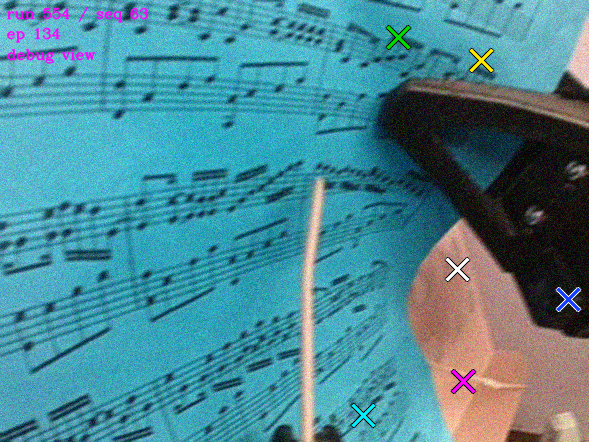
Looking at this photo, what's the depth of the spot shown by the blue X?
The depth is 4.6 in.
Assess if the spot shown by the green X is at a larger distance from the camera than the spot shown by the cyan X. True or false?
False.
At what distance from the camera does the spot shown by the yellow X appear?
4.3 in from the camera.
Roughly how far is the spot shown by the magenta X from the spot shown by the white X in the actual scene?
About 3.0 in apart.
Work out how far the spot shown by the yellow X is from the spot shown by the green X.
Estimated: 1.1 in.
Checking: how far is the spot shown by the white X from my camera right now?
About 10.7 in from the camera.
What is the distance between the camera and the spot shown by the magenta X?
It's about 10.0 in away.
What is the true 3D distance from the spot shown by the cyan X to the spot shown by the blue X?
Somewhere around 3.2 in.
